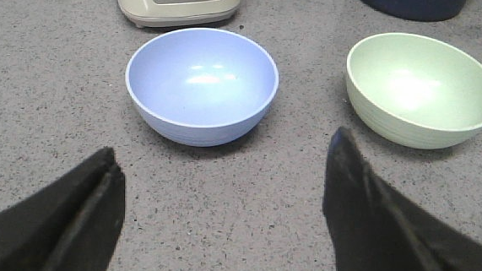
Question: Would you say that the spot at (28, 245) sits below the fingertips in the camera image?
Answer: yes

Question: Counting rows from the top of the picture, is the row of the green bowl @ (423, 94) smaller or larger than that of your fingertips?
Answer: smaller

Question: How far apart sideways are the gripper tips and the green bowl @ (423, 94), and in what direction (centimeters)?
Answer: right 19.9

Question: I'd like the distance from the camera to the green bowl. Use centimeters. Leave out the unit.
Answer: 42.9

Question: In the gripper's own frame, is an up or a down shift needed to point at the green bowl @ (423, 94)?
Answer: down

